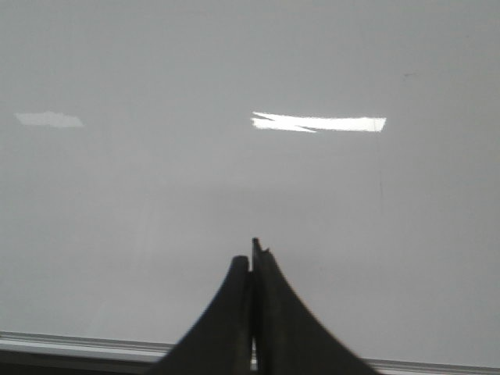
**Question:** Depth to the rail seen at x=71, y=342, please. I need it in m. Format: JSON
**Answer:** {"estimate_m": 0.369}

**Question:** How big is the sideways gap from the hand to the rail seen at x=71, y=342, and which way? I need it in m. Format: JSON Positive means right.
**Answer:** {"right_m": -0.172}

